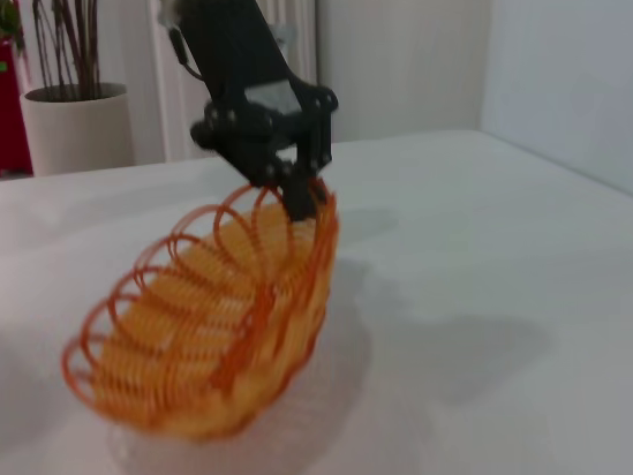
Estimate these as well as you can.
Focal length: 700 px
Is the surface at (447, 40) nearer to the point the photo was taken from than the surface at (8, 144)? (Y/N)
Y
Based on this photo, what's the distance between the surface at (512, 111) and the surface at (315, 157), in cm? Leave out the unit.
49.6
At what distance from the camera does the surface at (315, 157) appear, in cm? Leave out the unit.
36.5
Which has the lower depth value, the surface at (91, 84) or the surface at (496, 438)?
surface at (496, 438)
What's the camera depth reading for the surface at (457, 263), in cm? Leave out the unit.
50.3
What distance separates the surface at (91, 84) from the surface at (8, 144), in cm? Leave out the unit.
82.6
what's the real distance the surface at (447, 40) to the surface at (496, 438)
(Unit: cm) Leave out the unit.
79.0
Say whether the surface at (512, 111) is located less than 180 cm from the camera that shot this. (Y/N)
Y
